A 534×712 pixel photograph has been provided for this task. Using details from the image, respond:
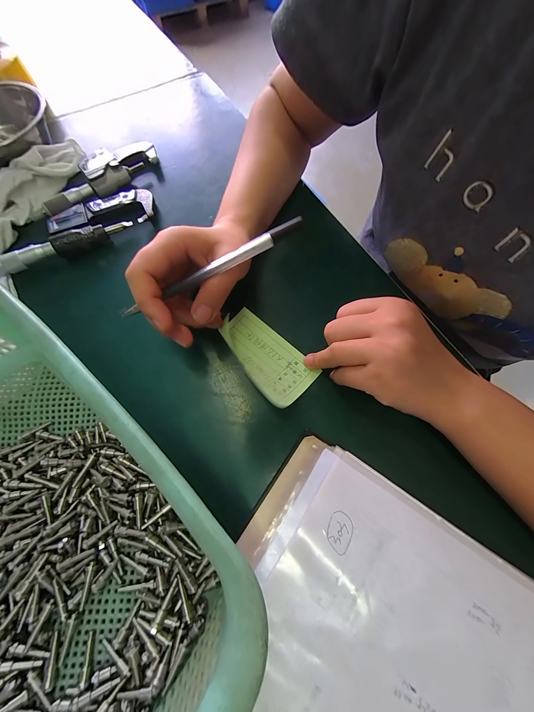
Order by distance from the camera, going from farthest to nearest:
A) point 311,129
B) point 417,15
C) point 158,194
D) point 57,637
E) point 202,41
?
point 202,41, point 158,194, point 311,129, point 57,637, point 417,15

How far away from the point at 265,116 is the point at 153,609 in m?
0.409

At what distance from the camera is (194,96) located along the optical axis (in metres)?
0.373

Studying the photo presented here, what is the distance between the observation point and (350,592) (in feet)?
0.489

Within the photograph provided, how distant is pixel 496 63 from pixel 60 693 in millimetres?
413

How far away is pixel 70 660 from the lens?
15.1 centimetres

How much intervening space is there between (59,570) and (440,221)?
346mm

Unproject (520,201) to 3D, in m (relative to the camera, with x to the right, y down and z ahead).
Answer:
(0.150, -0.092, 0.151)

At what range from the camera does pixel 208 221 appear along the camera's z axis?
292 mm

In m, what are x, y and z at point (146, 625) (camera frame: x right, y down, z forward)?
(-0.070, 0.158, 0.149)

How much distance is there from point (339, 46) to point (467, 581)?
0.342m

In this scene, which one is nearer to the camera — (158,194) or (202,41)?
(158,194)

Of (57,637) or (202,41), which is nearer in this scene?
(57,637)

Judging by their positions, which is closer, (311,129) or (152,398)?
(152,398)

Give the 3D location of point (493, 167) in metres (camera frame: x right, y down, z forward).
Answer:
(0.133, -0.111, 0.149)

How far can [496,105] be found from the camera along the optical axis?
13.6 centimetres

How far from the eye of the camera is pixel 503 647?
5.42 inches

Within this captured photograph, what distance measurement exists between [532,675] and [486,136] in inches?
11.53

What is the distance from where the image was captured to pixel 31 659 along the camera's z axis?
148mm

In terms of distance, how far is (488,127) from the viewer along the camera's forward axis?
14.2cm

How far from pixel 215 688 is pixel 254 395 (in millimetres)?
154

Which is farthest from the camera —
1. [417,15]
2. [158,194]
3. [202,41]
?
[202,41]

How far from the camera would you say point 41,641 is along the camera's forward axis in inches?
5.95
